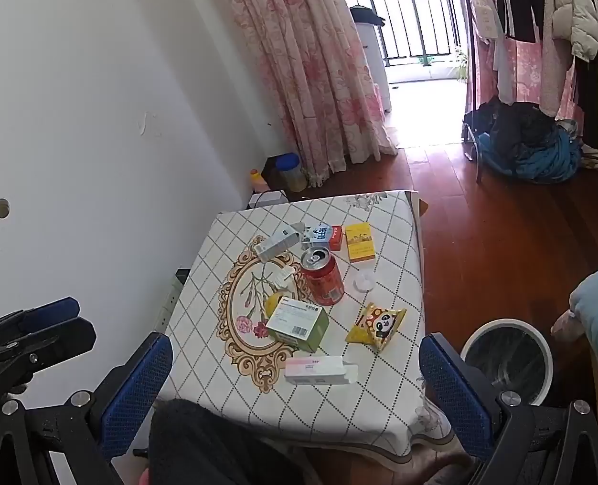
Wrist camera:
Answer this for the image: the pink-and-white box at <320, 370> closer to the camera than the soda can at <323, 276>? Yes.
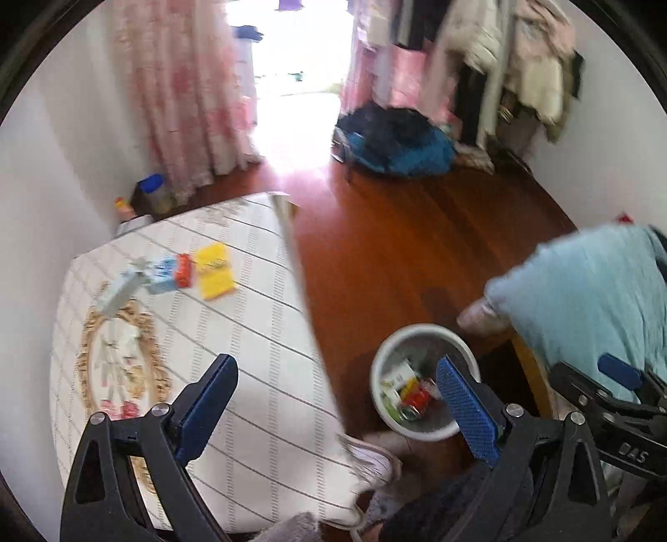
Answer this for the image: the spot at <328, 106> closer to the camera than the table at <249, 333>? No.
